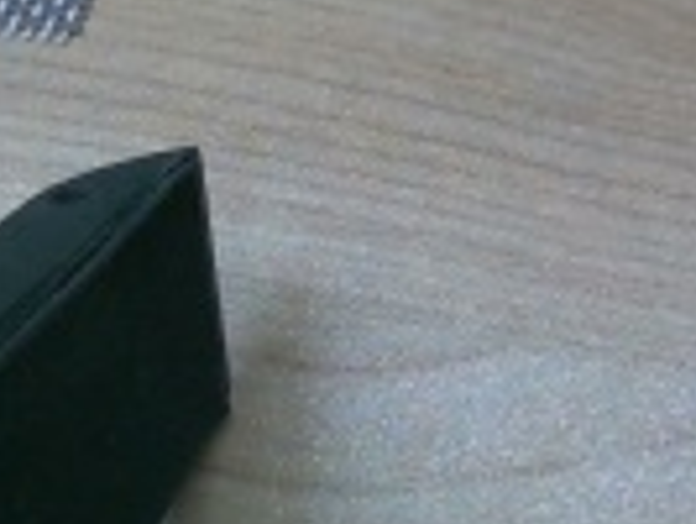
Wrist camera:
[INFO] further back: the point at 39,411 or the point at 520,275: The point at 520,275
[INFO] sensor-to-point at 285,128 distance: 115 mm
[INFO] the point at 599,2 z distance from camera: 112 mm
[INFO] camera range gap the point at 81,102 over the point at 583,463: 24 mm
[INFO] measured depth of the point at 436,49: 114 mm
